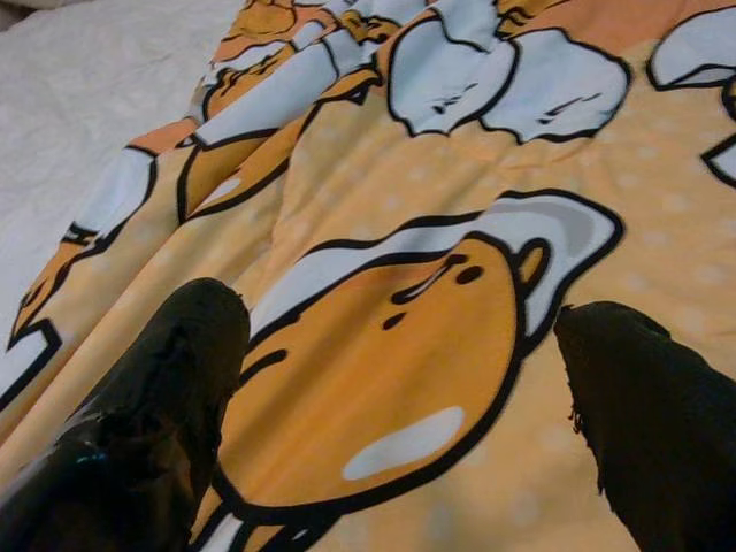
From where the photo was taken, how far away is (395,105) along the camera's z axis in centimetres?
33.1

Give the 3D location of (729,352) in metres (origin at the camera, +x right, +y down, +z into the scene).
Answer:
(0.131, 0.028, 0.168)

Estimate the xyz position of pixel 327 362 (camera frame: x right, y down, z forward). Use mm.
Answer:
(-17, 39, 202)

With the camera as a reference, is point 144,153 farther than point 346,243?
Yes

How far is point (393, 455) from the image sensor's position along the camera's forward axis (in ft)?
0.555

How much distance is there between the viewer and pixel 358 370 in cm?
19.7

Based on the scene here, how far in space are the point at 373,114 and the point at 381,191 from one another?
81 millimetres

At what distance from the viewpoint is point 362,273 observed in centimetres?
22.4

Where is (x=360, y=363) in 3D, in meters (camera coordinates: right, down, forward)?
(-0.003, 0.038, 0.199)

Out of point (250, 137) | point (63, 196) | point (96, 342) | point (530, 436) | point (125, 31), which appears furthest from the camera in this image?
point (125, 31)

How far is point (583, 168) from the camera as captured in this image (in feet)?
0.808

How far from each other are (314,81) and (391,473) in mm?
295

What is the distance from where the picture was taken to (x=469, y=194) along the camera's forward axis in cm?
25.3

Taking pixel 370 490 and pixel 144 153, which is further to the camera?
pixel 144 153

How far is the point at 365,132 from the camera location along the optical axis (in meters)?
0.314

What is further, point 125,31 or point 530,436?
point 125,31

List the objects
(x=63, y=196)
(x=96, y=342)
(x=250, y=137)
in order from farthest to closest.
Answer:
1. (x=63, y=196)
2. (x=250, y=137)
3. (x=96, y=342)

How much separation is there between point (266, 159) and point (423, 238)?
0.397 ft

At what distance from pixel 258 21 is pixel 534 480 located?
61.1 cm

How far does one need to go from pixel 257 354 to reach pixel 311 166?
0.133 m

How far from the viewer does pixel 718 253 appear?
0.193 meters

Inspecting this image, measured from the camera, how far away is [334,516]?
164 millimetres

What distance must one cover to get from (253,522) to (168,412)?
0.435 feet
